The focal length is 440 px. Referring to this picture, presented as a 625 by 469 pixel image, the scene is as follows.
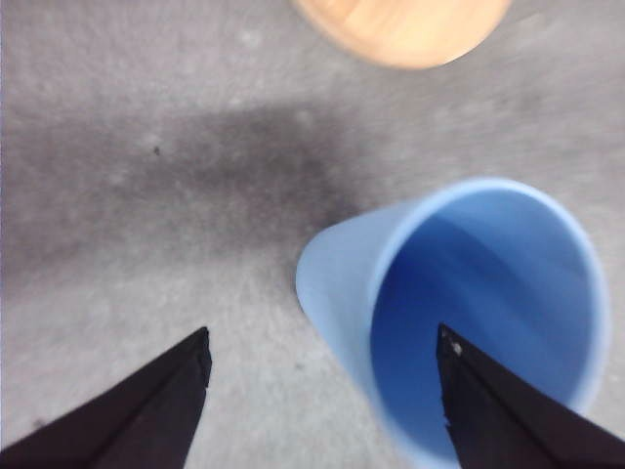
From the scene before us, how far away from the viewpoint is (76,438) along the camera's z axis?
2.93 inches

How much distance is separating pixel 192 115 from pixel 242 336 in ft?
0.346

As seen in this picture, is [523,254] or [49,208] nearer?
[523,254]

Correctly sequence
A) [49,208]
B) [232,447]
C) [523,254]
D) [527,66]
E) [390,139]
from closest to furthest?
1. [523,254]
2. [49,208]
3. [232,447]
4. [390,139]
5. [527,66]

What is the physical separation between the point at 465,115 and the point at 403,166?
50 millimetres

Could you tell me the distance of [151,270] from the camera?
0.198 m

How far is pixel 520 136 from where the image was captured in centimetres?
26.6

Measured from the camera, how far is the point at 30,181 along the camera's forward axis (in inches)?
7.17

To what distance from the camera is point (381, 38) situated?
22.4cm

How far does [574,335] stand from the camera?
0.472ft

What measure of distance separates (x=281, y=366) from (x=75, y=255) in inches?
4.16

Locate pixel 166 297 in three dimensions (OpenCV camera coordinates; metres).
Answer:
(-0.071, 0.029, 0.200)

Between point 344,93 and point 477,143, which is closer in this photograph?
point 344,93

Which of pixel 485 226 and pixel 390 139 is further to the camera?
pixel 390 139

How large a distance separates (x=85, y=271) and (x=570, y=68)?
11.63 inches

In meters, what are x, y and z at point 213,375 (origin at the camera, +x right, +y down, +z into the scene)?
(-0.052, 0.066, 0.208)

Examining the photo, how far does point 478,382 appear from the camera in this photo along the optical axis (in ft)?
0.319

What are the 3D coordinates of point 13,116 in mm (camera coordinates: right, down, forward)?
(-126, -47, 179)

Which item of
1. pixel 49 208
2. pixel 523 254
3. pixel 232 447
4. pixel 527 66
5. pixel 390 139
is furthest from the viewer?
pixel 527 66

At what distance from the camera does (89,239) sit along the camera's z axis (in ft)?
0.622

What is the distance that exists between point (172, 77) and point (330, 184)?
0.088 metres

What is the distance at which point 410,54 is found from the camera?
9.13 inches

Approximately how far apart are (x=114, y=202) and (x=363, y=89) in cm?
13.3
